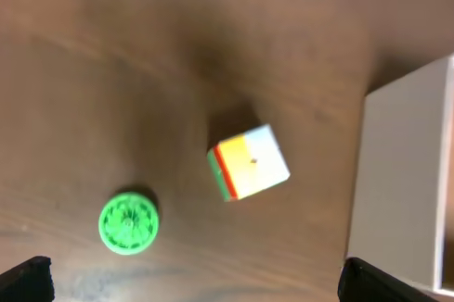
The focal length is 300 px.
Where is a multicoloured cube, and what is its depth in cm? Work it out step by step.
Location: (246, 160)
Endpoints: (236, 136), (259, 191)
Size in the image = sqrt((259 - 236)**2 + (191 - 136)**2) = 60 px
Real size ~ 5.0 cm
Depth = focal length * real size / size in the image = 300 * 5.0 / 60 = 25.0 cm
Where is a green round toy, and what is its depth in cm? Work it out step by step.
Location: (128, 220)
Endpoints: (128, 192), (128, 254)
Size in the image = 254 - 192 = 62 px
Real size ~ 5.3 cm
Depth = focal length * real size / size in the image = 300 * 5.3 / 62 = 25.6 cm
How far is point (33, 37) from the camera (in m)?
0.293
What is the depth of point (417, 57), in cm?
35.1
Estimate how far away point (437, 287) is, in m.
0.213
